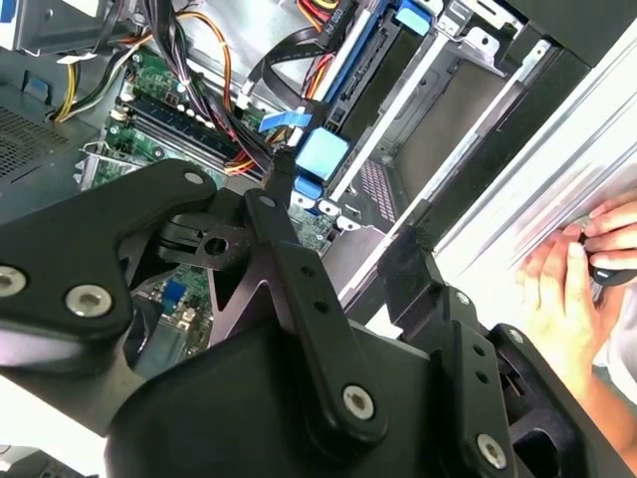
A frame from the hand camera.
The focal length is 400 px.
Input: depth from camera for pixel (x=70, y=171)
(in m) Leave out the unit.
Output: 0.35
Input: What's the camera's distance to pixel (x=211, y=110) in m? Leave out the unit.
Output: 0.30
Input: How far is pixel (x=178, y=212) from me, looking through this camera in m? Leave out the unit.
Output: 0.09
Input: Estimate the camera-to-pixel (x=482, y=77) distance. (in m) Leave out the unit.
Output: 0.27
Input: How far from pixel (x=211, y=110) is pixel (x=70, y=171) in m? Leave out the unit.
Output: 0.15
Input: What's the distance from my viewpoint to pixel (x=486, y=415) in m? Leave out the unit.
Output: 0.07
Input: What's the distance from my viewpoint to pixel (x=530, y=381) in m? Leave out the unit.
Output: 0.10
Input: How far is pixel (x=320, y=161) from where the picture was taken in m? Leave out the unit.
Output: 0.23
